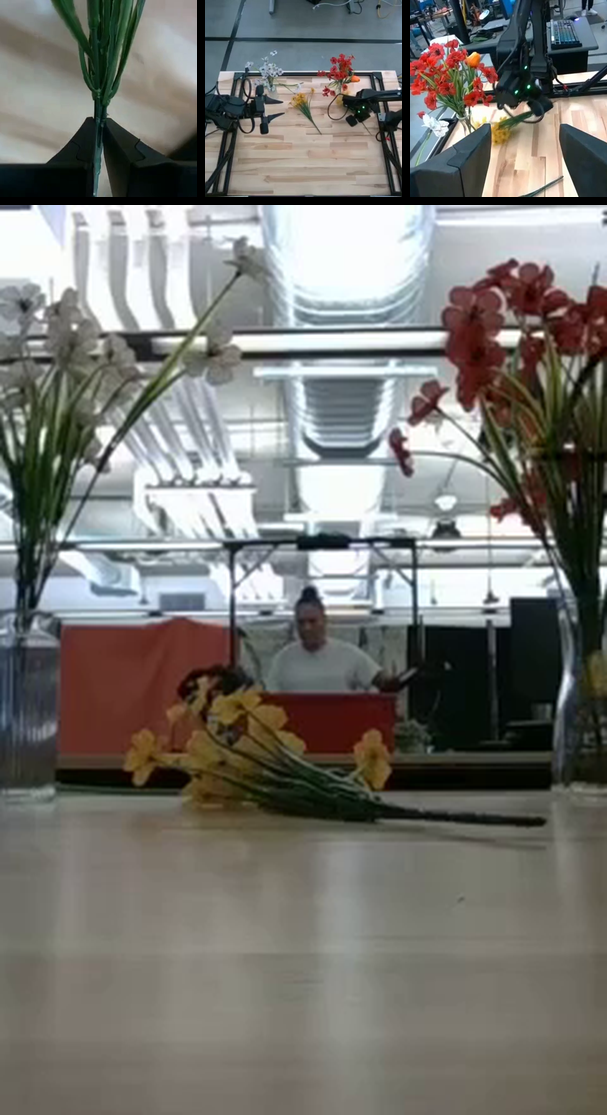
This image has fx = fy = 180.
Q1. how far between the spot at pixel (16, 155) and the green stem @ (99, 118)
A1. ~11.4 cm.

Q2. how far between the spot at pixel (74, 131) and the spot at pixel (177, 44)
A2. ~10.5 cm.

Q3. how far between the spot at pixel (142, 151) and the spot at pixel (145, 109)
A3. ~8.7 cm.

Q4. how far between the spot at pixel (152, 152) and the spot at pixel (172, 85)
A4. ~8.7 cm.

Q5. Which is the more distant of the spot at pixel (16, 155) and the green stem @ (99, 118)?
A5. The spot at pixel (16, 155).

Q6. Is it the case that the spot at pixel (172, 85) lies farther from the camera than the spot at pixel (142, 151)? (Y/N)
A6. Y.

